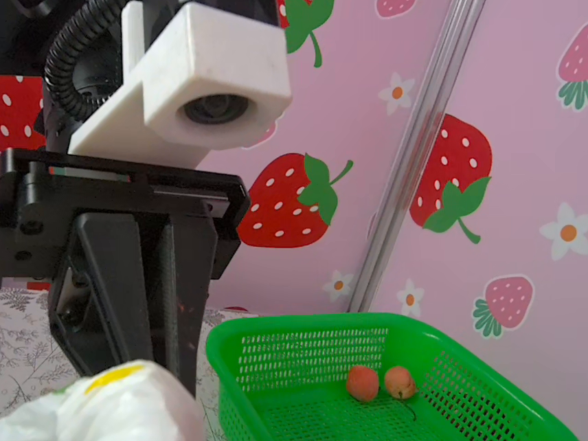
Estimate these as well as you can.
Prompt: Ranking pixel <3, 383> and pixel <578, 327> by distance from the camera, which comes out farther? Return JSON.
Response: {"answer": "pixel <578, 327>"}

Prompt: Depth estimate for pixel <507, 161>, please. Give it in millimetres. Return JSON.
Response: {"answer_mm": 714}

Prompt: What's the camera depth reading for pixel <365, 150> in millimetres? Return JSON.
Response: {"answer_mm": 840}

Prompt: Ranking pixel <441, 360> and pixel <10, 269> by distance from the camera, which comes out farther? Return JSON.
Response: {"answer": "pixel <441, 360>"}

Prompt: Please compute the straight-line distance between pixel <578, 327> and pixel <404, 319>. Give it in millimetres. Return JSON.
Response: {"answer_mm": 199}

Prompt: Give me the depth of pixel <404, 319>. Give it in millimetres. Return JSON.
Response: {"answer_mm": 719}

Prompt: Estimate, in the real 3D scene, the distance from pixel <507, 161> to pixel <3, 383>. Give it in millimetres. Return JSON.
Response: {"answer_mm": 702}

